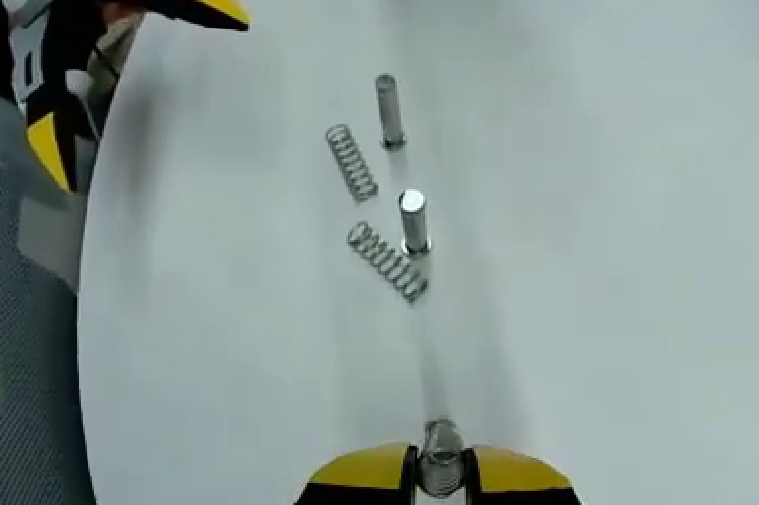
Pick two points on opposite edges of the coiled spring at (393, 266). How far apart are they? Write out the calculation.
Actual size ≈ 5.6 cm
Endpoints: (353, 228), (421, 293)
Apparent size = √((421 − 353)² + (293 − 228)²) = 94 px
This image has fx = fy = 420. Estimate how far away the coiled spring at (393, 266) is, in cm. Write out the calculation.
Distance from the camera = focal length × actual size / apparent size = 420 × 5.6 / 94 = 25.0 cm
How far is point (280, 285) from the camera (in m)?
0.233
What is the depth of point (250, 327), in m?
0.225
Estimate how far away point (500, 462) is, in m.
0.100
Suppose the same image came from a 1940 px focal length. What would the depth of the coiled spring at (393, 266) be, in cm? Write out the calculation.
Distance from the camera = focal length × actual size / apparent size = 1940 × 5.6 / 94 = 115.6 cm
